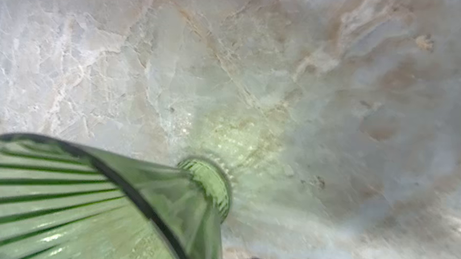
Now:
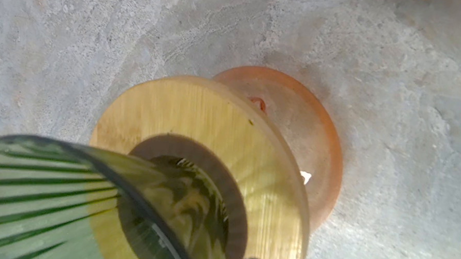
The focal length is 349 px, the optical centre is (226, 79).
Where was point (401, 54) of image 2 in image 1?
out of view
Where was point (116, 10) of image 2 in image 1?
out of view
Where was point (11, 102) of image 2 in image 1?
out of view
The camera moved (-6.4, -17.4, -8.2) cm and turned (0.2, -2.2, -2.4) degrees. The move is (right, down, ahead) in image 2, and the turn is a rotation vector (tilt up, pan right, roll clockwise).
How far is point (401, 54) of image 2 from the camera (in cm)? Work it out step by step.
In image 1: out of view, so can't triangulate
Estimated depth ≈ 18.7 cm
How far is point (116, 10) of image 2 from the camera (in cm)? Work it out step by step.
In image 1: out of view, so can't triangulate
Estimated depth ≈ 26.8 cm
